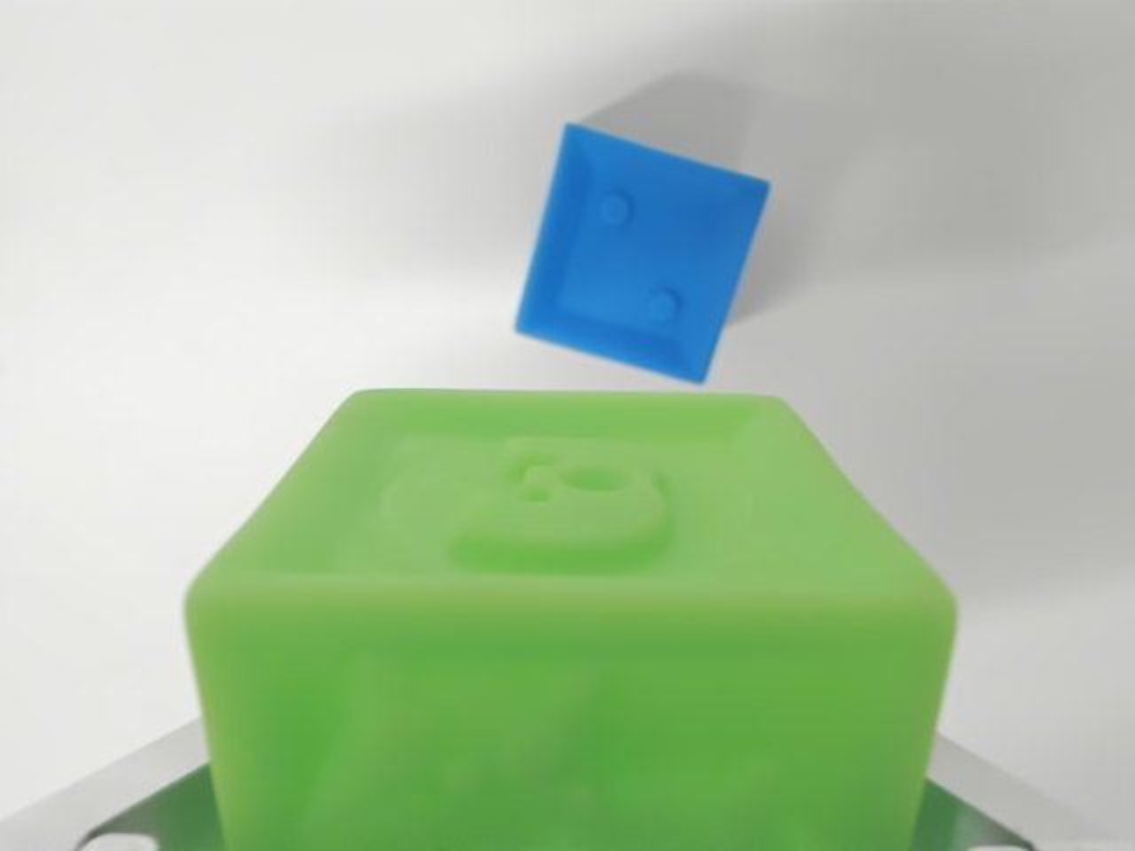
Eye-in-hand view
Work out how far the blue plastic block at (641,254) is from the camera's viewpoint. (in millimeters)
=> The depth is 234 millimeters.
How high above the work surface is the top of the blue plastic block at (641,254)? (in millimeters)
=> It reaches 51 millimeters.
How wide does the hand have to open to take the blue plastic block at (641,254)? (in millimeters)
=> I'd say 53 millimeters.
